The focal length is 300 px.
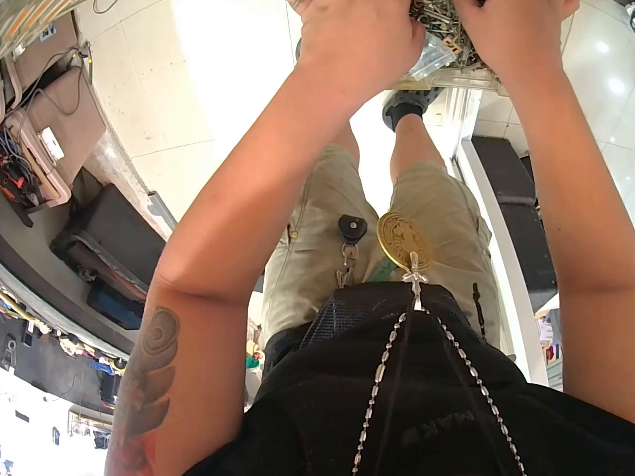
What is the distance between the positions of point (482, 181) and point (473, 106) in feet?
0.909

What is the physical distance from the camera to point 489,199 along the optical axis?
2.436 ft

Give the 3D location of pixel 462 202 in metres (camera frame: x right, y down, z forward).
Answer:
(0.276, -0.071, 0.523)

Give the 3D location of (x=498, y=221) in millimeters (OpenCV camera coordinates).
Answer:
(484, -48, 699)

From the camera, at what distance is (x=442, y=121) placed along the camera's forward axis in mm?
921

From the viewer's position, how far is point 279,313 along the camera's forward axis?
17.82 inches

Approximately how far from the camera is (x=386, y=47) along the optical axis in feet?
0.634

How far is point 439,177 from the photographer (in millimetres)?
560

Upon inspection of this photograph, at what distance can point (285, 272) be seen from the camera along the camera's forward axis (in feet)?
1.524

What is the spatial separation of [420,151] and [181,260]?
63.0cm

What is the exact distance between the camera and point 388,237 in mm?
177

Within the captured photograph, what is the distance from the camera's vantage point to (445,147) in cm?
97.3

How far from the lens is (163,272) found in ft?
0.827

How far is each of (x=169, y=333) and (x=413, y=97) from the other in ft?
2.882

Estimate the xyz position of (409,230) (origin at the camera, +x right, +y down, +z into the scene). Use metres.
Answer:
(0.060, -0.005, 0.189)

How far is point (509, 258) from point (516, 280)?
0.199 ft
